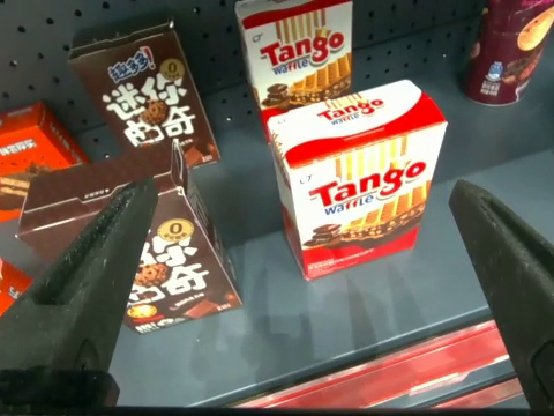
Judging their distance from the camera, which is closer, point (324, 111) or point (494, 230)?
point (494, 230)

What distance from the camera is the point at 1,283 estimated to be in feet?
0.800

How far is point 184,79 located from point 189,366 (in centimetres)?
24.8

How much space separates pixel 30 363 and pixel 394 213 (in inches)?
9.78

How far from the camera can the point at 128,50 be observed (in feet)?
1.022

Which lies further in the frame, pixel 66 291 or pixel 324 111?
pixel 324 111

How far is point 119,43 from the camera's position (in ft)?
1.017

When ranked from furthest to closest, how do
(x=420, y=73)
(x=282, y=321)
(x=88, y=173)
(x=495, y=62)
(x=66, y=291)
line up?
(x=420, y=73)
(x=495, y=62)
(x=282, y=321)
(x=88, y=173)
(x=66, y=291)

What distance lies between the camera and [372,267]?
0.321m

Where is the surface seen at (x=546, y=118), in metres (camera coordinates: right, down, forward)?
(0.286, -0.095, 0.400)

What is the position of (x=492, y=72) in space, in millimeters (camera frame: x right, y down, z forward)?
(222, -140, 391)

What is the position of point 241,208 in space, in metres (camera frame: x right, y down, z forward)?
(-0.035, 0.001, 0.380)

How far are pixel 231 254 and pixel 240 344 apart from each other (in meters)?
0.085

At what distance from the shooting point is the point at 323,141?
0.217 metres

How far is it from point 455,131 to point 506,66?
0.250 feet

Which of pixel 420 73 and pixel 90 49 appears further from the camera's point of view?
pixel 420 73

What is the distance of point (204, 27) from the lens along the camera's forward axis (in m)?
0.367

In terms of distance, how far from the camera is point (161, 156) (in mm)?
209

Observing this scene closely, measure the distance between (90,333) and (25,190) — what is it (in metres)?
0.386

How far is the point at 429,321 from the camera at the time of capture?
11.31 inches

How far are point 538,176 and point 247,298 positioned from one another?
0.967 ft

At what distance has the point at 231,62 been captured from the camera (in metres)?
0.402

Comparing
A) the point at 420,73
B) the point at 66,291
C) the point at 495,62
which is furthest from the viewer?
the point at 420,73
